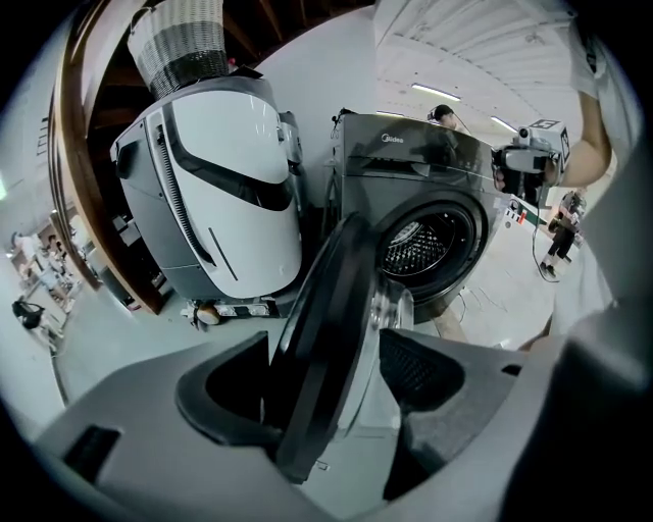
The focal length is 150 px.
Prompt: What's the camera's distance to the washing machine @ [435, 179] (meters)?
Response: Depth: 0.300 m.

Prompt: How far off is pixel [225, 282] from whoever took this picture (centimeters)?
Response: Somewhere near 57.9 cm.

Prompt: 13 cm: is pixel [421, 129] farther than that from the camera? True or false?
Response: true

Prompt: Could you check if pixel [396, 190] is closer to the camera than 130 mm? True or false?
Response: false

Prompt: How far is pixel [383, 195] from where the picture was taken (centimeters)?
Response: Somewhere near 34.2 cm.

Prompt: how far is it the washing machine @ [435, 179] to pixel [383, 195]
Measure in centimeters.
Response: Roughly 13.8 cm in a straight line.

